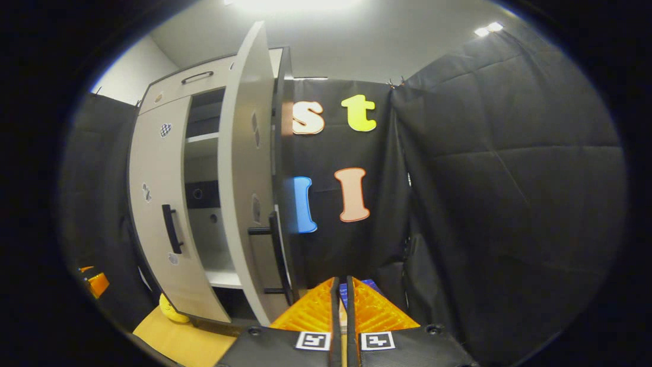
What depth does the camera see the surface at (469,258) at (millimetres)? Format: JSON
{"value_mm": 534}
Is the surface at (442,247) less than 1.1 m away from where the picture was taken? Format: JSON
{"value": true}
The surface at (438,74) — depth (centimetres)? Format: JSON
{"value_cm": 62.5}
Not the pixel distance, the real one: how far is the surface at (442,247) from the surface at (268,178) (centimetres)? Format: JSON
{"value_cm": 79.5}
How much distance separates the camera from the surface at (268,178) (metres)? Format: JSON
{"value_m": 0.370}
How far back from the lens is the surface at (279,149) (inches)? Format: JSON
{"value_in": 15.5}
